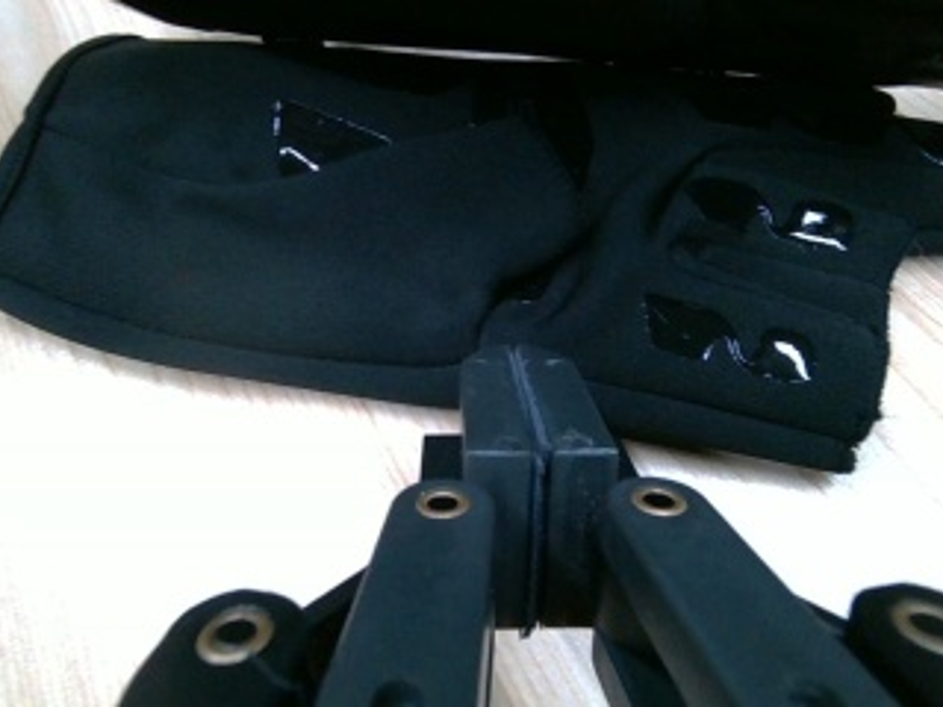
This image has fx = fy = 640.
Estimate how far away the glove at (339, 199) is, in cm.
12.6
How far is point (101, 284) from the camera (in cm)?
13.2
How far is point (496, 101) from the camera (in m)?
0.140
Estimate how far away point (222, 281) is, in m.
0.119
